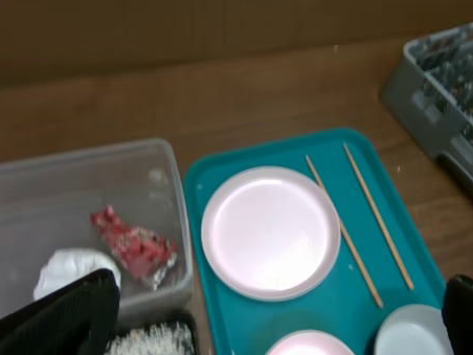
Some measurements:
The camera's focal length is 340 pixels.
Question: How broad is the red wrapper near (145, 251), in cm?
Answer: 4.6

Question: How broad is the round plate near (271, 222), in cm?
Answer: 18.5

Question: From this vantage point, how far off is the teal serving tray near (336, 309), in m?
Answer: 0.433

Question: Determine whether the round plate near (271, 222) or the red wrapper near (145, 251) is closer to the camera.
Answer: red wrapper

